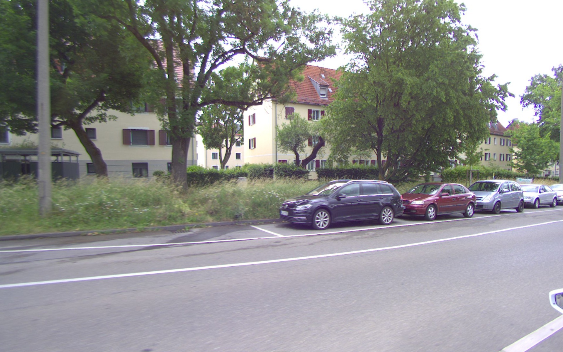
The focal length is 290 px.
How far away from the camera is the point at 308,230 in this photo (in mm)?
8196

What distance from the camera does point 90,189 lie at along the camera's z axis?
10634 millimetres

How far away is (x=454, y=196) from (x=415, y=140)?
9.09 meters

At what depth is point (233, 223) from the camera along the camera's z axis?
9.39m

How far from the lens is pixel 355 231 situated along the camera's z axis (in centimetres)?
816

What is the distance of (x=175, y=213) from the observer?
892 centimetres

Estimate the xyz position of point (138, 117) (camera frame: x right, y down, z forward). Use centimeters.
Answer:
(-1275, -513, 2535)

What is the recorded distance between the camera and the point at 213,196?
1082 cm

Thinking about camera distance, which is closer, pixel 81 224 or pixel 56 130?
pixel 81 224

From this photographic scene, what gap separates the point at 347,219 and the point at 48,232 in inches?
341

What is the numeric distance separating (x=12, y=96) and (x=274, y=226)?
46.0 ft

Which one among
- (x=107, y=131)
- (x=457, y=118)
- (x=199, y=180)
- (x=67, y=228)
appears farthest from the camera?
(x=107, y=131)

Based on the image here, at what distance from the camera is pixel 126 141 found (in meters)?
25.1

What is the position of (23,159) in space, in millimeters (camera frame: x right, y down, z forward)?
(-17392, -1206, 19326)

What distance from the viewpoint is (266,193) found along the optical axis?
10.9 metres

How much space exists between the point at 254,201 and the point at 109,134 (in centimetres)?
2021

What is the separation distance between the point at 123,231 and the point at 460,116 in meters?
17.7

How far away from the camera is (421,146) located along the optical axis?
2087 centimetres

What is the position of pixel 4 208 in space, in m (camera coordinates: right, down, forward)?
(-7.73, 0.81, 7.99)

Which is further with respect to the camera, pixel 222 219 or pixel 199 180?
pixel 199 180

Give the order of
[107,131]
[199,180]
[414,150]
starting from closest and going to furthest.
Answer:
[199,180] < [414,150] < [107,131]

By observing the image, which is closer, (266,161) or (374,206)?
(374,206)

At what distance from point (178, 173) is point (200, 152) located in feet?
168
